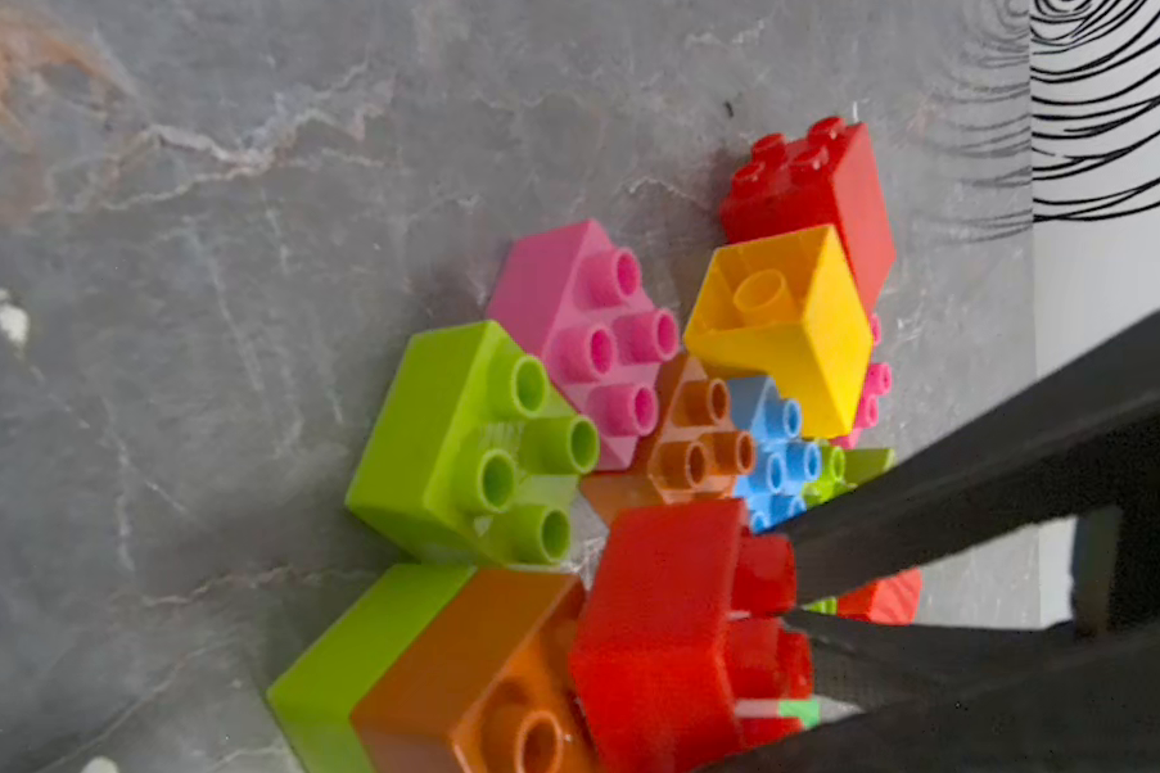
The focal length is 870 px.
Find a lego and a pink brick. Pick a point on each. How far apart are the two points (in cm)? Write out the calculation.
Lego: at (478, 452), depth ≈ 12.9 cm
Pink brick: at (572, 308), depth ≈ 15.2 cm
Gap in the image plane ≈ 3.0 cm
Depth gap = 15.2 − 12.9 = 2.3 cm
Distance = √(gap in the image plane² + depth gap²) = √(3.0² + 2.3²) = 3.8 cm
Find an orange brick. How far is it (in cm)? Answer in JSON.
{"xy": [693, 457], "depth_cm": 18.2}
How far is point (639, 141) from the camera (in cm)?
20.5
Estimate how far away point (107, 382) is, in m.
0.109
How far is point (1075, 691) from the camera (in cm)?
8.4
